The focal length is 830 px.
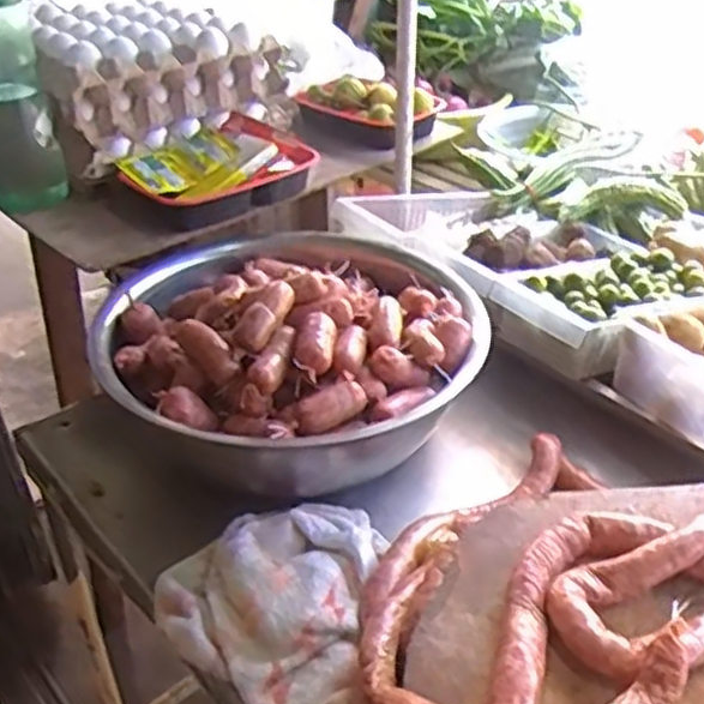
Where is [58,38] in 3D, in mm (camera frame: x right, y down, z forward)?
(-355, -378, 1014)

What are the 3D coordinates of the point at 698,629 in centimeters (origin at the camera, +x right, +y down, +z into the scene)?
(21.9, 17.5, 52.1)

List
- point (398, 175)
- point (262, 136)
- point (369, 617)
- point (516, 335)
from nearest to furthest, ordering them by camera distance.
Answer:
point (369, 617), point (516, 335), point (262, 136), point (398, 175)

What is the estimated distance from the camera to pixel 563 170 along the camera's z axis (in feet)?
3.838

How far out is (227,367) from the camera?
0.719 metres

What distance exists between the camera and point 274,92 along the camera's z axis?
1113mm

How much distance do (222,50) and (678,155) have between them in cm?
72.9

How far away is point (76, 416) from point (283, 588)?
0.349 m

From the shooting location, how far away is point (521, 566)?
56.3 centimetres

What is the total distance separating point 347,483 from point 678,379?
326 millimetres

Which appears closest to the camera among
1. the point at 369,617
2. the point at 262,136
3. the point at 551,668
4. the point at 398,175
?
the point at 551,668

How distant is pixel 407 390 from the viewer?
735 millimetres

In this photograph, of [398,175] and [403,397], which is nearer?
[403,397]

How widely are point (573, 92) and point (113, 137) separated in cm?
84.1

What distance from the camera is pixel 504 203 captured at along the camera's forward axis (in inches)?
44.81

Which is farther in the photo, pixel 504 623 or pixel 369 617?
pixel 369 617

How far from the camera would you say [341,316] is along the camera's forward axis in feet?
2.526

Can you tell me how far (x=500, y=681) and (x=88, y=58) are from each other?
82.2 centimetres

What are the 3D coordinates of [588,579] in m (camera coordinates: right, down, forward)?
(0.159, 0.153, 0.556)

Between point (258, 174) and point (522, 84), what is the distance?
72.4 centimetres

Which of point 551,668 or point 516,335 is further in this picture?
point 516,335

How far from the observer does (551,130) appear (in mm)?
1405

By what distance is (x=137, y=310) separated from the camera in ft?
2.705
